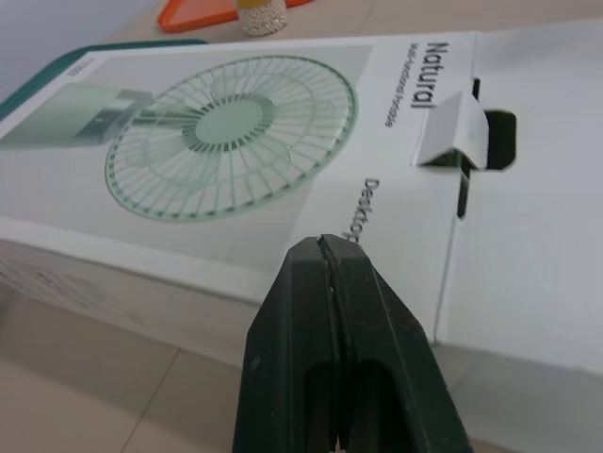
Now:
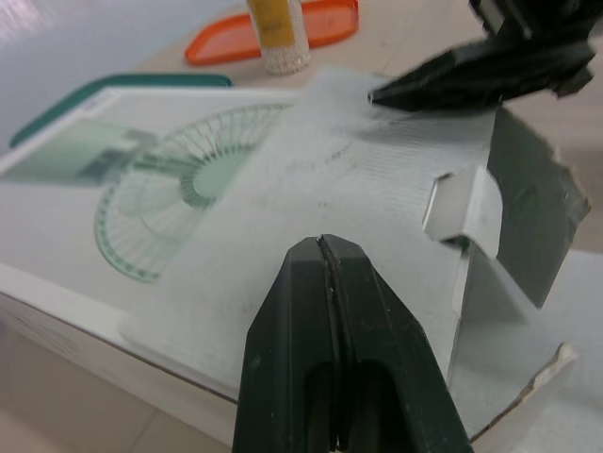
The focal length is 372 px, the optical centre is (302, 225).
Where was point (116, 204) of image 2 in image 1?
[122, 157]
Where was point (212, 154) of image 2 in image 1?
[209, 105]
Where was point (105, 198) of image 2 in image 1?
[111, 154]
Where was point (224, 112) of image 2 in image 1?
[215, 66]
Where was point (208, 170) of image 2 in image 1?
[208, 119]
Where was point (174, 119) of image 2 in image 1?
[166, 76]
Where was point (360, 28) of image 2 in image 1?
out of view
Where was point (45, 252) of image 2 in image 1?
[60, 206]
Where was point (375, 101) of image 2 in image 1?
moved
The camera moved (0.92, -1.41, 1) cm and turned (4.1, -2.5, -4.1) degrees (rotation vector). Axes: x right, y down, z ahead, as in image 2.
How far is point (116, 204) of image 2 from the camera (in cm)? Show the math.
Same point in image 1: (122, 157)
Lens distortion: small
With the camera's turn undone = (122, 157) rotated by (-4.1, 2.5, 4.1) degrees = (148, 174)
Disparity in x = 148 − 116 = 32 px
Pixels from centre = 148 − 302 = -154 px
Depth = (focal length × move right − pixels from centre × move ahead) / disparity = (372 × 0.92 − (-154) × 1) / 32 = (342.24 − (-154)) / 32 = 496.24 / 32 = 15.5 cm
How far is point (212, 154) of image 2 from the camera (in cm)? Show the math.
Same point in image 1: (209, 105)
Lens distortion: small
With the camera's turn undone = (209, 105) rotated by (-4.1, 2.5, 4.1) degrees = (235, 129)
Disparity in y = 129 − 154 = -25 px
Pixels from centre = 129 − 225 = -96 px
Depth = (focal length × move down − pixels from centre × move ahead) / disparity = (372 × (-1.41) − (-96) × 1) / (-25) = (-524.52 − (-96)) / (-25) = -428.52 / (-25) = 17.1 cm
